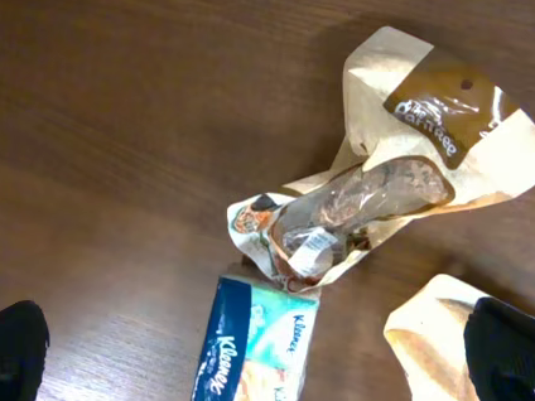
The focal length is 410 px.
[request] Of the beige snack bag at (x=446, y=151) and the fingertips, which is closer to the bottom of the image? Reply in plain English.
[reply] The fingertips are closer to the bottom edge than the beige snack bag at (x=446, y=151).
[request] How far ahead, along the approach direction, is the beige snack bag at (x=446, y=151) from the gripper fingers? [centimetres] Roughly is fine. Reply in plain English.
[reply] Projected onto the approach axis, the distance from the fingertips to the beige snack bag at (x=446, y=151) comes to 19 cm.
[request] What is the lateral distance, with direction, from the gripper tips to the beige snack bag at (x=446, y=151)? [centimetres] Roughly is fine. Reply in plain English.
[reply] Centering the tool tip on the beige snack bag at (x=446, y=151) calls for a sideways translation of 12 cm right.
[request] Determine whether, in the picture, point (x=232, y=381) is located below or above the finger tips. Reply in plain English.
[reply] Point (x=232, y=381) appears below the finger tips in the picture.
